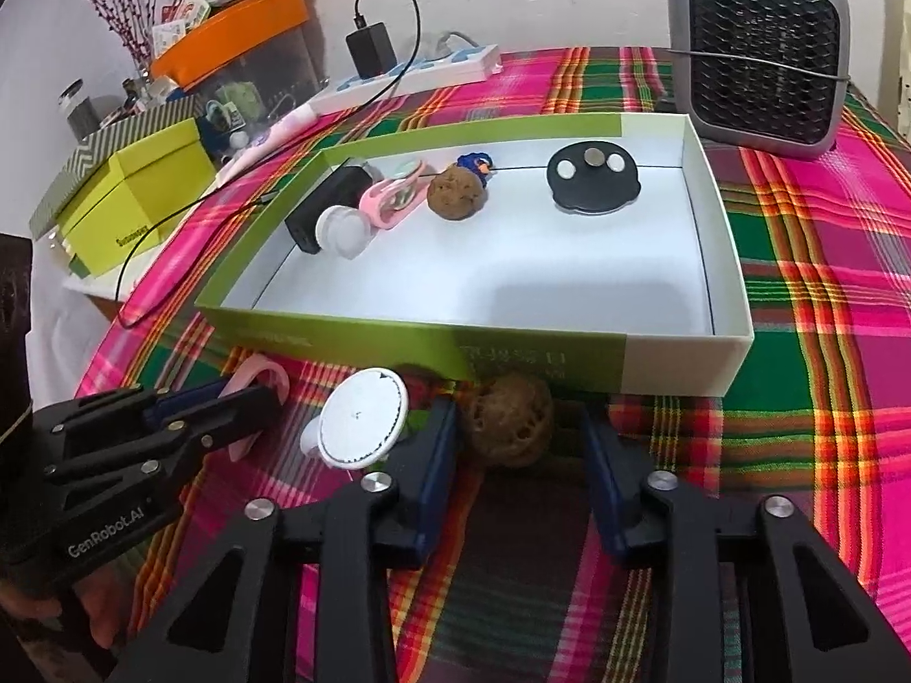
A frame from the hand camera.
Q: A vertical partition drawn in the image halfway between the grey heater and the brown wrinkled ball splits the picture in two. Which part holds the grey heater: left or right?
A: right
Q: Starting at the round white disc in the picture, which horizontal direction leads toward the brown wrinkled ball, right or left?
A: right
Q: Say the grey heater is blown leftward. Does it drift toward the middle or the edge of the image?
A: the middle
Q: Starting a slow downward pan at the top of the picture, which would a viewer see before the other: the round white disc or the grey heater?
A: the grey heater
